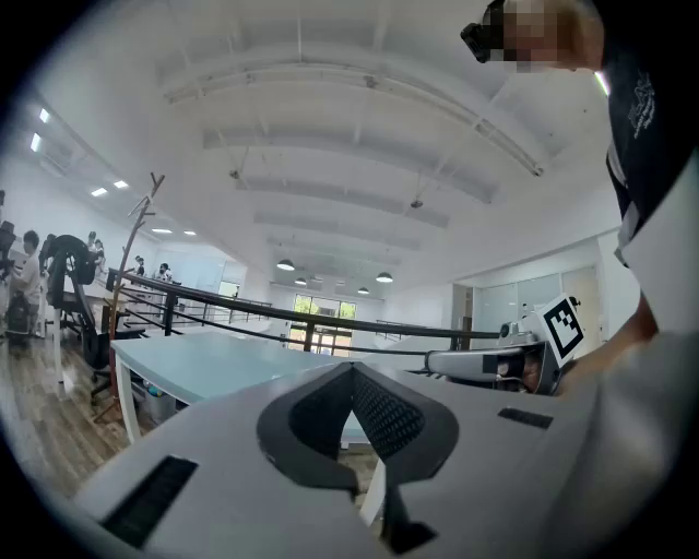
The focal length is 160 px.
Query: Any idea how far the surface at (354, 187) is from the surface at (494, 247)?
A. 3.32 metres
B. 4.92 metres
Result: A
Query: Is the surface at (263, 266) in excess of 10 metres from the lens?
A. No
B. Yes
Result: A
Query: Depth to the surface at (497, 292), please.
A. 3.82 metres
B. 7.73 metres
Result: A
